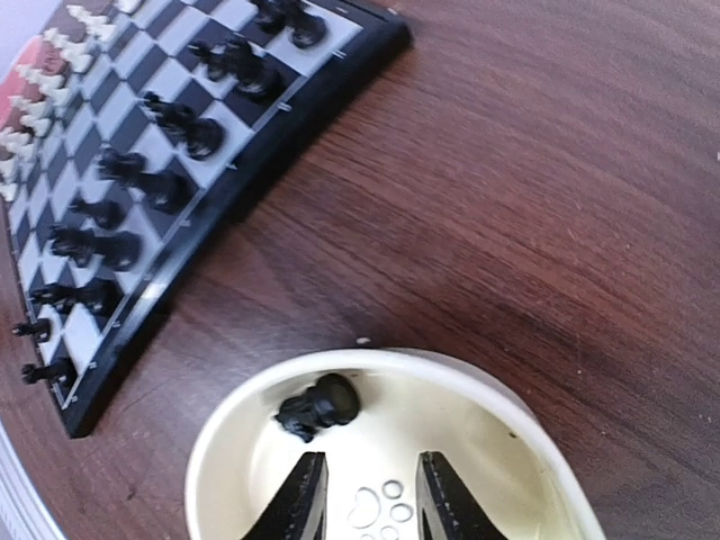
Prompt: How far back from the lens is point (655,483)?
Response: 9.4 cm.

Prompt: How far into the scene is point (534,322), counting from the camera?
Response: 11.9 cm.

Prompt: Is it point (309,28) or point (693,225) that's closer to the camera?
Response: Point (693,225).

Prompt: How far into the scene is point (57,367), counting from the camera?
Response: 16.1 cm.

